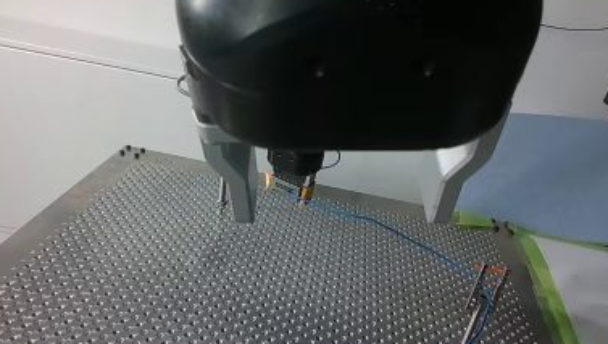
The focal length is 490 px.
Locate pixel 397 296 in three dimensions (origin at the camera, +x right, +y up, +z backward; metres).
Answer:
(0.140, -0.187, -0.731)

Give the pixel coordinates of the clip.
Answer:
(489, 270)

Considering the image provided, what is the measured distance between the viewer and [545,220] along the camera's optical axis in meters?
1.057

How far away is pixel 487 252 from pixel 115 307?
635 millimetres

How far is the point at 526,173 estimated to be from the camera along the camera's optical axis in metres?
1.176

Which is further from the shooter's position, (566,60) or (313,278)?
(566,60)

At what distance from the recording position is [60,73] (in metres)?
1.498

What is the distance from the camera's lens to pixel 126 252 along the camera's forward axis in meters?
0.718

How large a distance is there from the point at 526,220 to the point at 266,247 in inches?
23.73

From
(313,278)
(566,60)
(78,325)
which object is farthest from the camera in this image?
(566,60)

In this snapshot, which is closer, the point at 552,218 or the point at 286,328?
the point at 286,328

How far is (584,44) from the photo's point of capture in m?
1.485

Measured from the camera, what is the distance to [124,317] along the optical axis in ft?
1.977

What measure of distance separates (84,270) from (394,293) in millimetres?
443

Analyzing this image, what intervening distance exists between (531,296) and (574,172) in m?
0.524

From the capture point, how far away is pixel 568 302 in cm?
79.4

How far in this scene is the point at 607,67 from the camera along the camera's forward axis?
58.98 inches

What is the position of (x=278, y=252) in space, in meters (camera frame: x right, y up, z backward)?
(-0.041, -0.129, -0.781)
